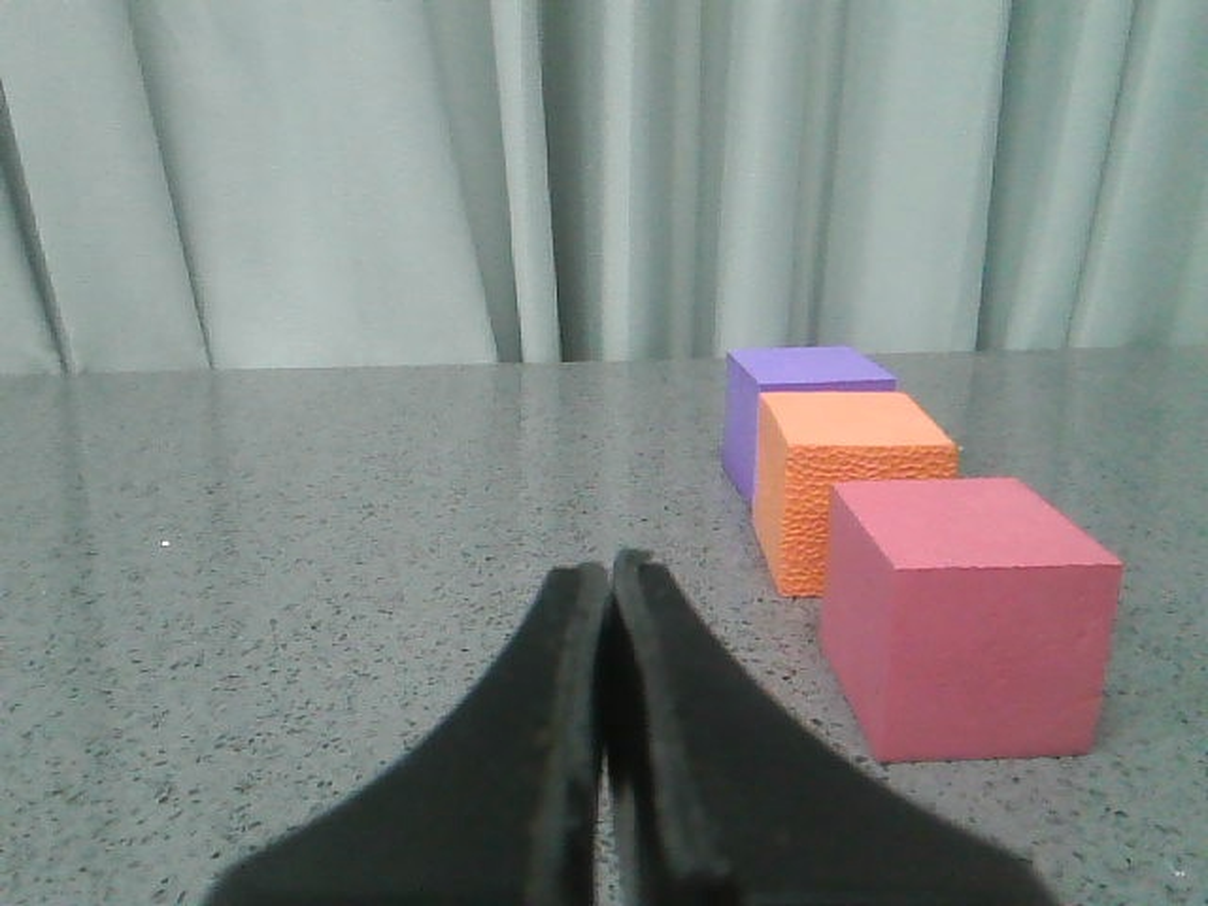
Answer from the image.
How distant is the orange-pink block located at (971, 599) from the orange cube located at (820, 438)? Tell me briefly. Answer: Straight line: 97 mm.
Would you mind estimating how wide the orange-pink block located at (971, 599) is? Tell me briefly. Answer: Something like 84 mm.
